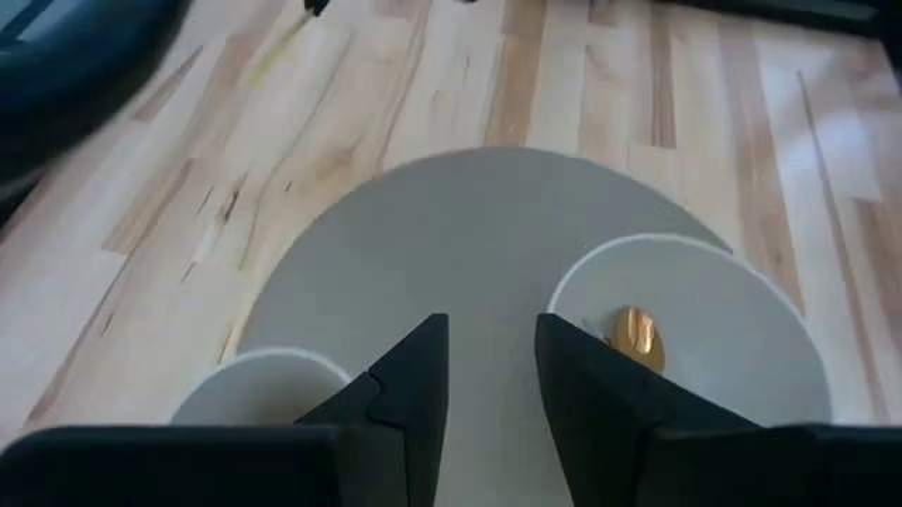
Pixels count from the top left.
Which word, left or right, makes 'the white cup is not to the ___ of the gripper' false from the camera's view? left
If a perception system reported the white cup's side relative to the gripper in the camera view without error, which side would it report, right or left? left
